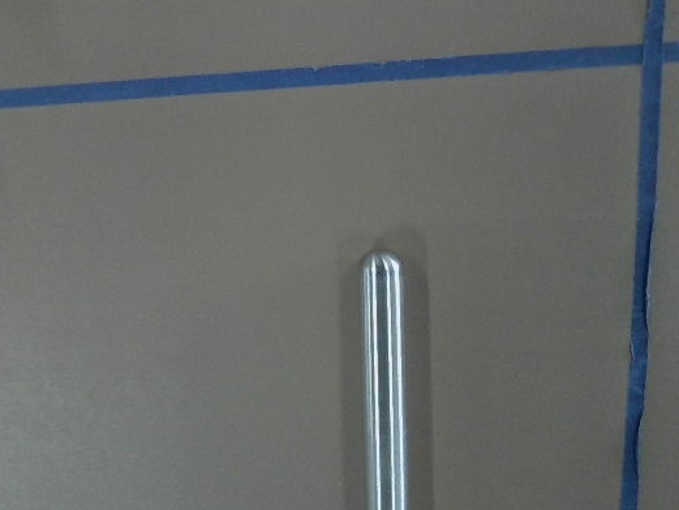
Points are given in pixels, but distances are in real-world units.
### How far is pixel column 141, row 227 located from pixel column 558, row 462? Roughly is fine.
27 centimeters

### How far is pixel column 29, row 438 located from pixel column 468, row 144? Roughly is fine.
31 centimeters

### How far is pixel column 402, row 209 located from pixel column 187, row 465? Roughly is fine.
20 centimeters

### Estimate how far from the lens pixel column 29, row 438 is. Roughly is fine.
36 centimeters

